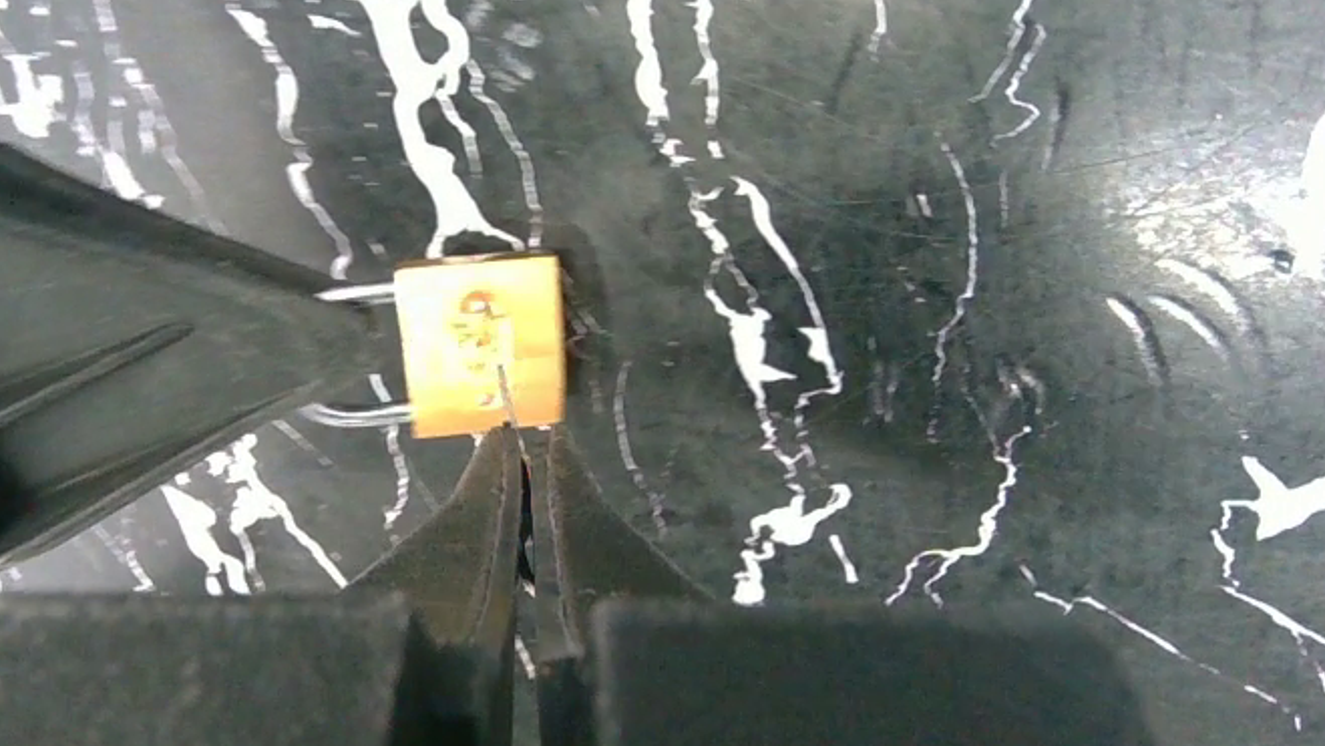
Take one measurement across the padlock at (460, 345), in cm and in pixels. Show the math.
True size ≈ 3.3 cm
Edge pixels: (403, 351), (565, 336)
Apparent size = √((565 - 403)² + (351 - 336)²) = 163 px
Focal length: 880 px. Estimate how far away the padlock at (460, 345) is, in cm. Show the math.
Distance = focal length · true size / apparent size = 880 · 3.3 / 163 = 17.8 cm
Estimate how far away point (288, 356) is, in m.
0.16
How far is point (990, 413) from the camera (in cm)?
15.3
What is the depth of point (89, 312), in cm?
14.4
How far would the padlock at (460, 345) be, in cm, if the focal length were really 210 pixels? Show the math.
Distance = focal length · true size / apparent size = 210 · 3.3 / 163 = 4.3 cm
